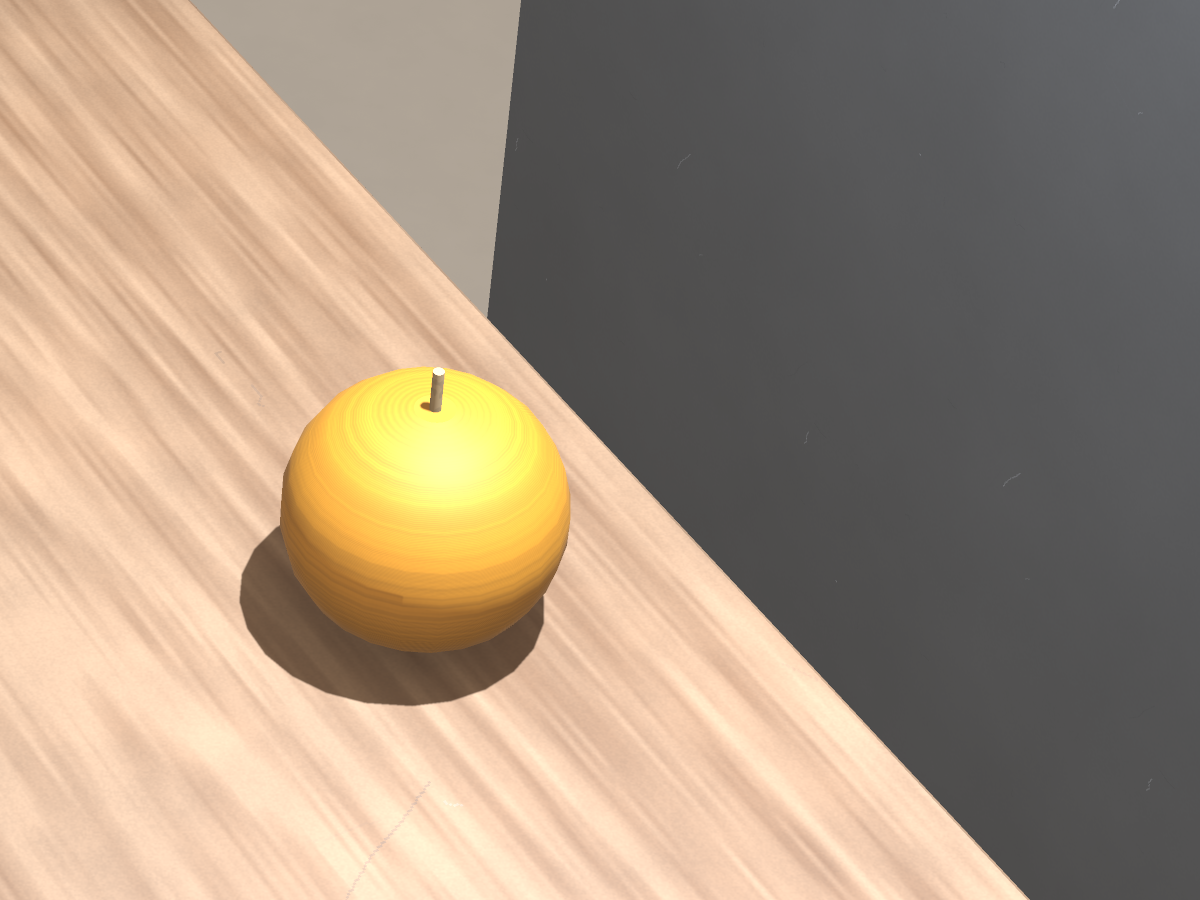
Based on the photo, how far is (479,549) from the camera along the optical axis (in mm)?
779

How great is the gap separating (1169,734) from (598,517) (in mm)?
198

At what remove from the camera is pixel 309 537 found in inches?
30.95

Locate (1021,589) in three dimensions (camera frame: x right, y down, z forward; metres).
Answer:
(0.112, 0.037, 1.009)

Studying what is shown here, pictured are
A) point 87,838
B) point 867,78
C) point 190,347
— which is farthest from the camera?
point 867,78

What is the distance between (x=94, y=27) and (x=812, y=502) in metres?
0.25

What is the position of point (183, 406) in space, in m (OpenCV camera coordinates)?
(-0.095, -0.010, 0.866)

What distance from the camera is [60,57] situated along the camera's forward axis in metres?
0.96

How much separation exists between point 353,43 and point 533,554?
1.61 metres

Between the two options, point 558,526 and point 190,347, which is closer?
point 558,526

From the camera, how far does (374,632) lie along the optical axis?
0.79m

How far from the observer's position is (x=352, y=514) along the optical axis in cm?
77.8

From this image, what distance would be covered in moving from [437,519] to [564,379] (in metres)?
0.41

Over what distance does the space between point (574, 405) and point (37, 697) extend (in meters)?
0.41

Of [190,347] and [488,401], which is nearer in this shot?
[488,401]

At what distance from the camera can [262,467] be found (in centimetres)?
85.3

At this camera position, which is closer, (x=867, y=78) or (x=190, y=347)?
(x=190, y=347)

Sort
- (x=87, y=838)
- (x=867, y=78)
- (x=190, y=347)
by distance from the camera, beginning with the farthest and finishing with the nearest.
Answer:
(x=867, y=78)
(x=190, y=347)
(x=87, y=838)

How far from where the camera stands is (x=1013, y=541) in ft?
3.30

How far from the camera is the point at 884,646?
3.530 feet

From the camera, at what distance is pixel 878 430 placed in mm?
1044

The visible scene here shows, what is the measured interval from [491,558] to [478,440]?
0.03 meters

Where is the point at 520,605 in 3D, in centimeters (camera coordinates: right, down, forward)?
(-1.7, 3.3, 79.4)
